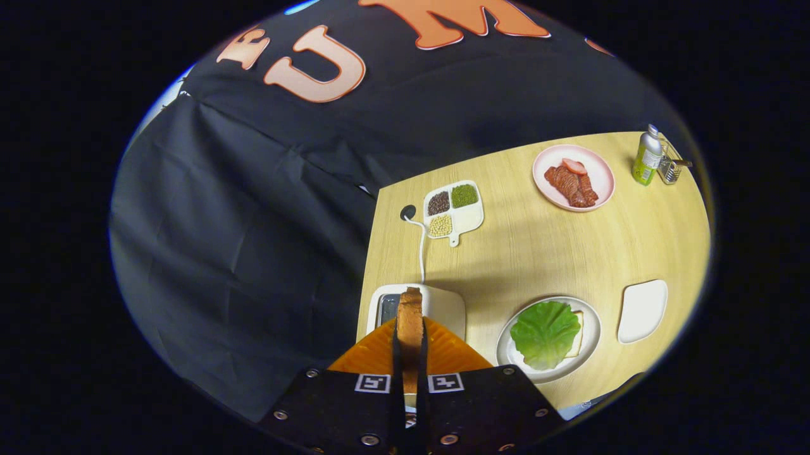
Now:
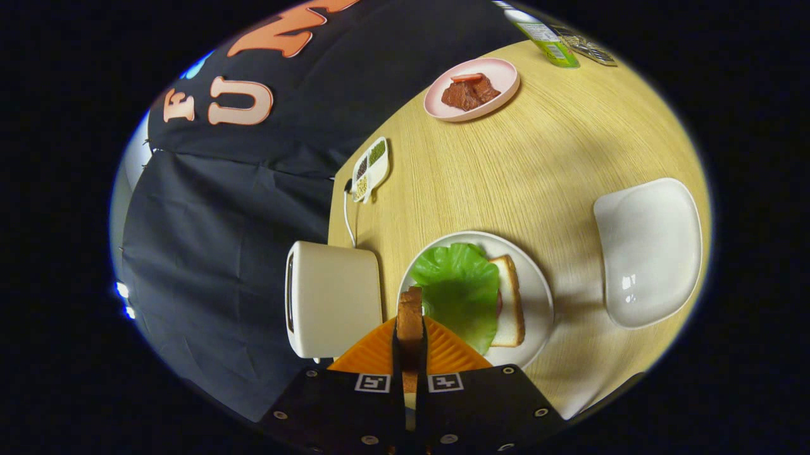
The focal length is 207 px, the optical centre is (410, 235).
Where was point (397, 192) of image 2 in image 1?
[489, 245]
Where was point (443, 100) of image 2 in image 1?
[547, 176]
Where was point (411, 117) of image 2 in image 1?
[504, 173]
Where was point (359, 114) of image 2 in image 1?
[433, 137]
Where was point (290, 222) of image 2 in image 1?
[304, 222]
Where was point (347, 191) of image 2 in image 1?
[405, 217]
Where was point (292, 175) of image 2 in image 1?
[323, 173]
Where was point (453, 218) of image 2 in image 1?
[547, 284]
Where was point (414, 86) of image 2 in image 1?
[502, 135]
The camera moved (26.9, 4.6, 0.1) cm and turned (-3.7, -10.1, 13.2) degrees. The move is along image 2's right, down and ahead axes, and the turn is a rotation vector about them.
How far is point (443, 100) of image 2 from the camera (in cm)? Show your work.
Match in image 1: (547, 176)
Lens distortion: too large to triangulate
Depth ≈ 31.6 cm
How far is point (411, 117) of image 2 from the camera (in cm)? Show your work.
Match in image 1: (504, 173)
Lens distortion: too large to triangulate
Depth ≈ 41.9 cm
